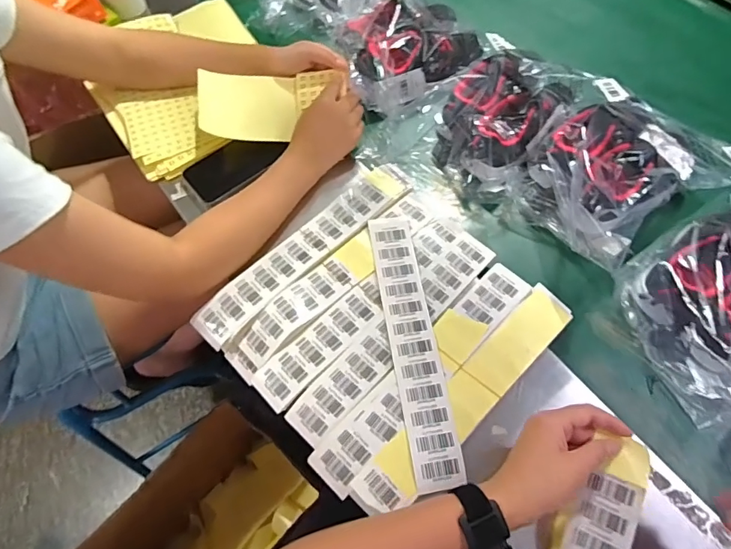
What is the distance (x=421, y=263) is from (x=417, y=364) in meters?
0.132

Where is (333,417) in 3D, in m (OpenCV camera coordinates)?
(-0.032, 0.151, 0.493)

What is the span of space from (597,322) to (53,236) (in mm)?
567

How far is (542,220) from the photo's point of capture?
62.1cm

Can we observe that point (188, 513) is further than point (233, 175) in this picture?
Yes

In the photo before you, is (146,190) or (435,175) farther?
(146,190)

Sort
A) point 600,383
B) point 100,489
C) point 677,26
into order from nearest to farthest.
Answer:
point 600,383, point 677,26, point 100,489

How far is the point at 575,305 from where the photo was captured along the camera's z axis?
562mm

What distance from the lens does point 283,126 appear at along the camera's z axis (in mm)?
666

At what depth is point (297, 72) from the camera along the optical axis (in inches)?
26.99

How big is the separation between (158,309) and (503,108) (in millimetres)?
587

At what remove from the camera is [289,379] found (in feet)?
1.684

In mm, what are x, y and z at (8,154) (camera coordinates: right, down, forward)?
(-288, -97, 393)

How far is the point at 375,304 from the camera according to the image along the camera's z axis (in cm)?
54.8

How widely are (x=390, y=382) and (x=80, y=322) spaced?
428mm

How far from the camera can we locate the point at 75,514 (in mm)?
1064

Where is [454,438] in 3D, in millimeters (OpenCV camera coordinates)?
(92, 167, 467)

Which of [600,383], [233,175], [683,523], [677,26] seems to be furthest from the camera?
[677,26]

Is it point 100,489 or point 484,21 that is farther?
point 100,489

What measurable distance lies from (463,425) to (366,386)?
0.109 m

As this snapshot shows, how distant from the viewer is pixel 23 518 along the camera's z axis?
107.3cm

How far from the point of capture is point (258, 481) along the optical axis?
1005mm

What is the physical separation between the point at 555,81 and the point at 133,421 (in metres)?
1.142
